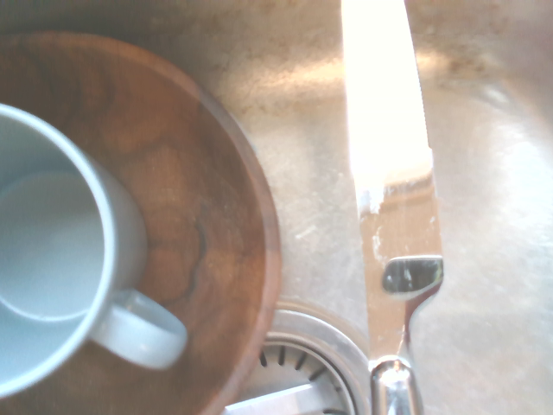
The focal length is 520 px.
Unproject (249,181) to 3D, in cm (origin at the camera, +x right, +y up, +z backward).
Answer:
(-1.1, 1.1, -21.0)

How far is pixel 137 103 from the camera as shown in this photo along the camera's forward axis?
0.233m

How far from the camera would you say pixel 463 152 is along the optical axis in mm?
263

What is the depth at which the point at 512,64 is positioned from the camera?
10.07 inches

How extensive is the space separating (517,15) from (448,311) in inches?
5.62

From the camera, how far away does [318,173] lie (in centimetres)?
26.3

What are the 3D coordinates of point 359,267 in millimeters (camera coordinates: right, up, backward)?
(42, -29, -259)

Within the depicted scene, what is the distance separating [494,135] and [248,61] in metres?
0.127

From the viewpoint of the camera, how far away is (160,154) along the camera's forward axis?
24.8 centimetres

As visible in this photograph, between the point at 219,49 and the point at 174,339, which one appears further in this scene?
the point at 219,49

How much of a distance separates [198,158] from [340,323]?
10.6cm

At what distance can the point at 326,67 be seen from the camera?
261 millimetres

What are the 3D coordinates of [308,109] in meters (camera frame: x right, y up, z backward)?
(0.017, 0.050, -0.264)

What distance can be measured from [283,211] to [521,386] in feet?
0.464

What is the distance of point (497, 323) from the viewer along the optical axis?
25.6 centimetres

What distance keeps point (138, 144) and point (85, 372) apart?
0.352 ft

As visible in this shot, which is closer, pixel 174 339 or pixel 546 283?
pixel 174 339

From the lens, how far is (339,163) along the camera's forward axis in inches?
10.36

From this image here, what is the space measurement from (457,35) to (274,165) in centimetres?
10.7

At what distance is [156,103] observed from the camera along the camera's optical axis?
0.229 metres
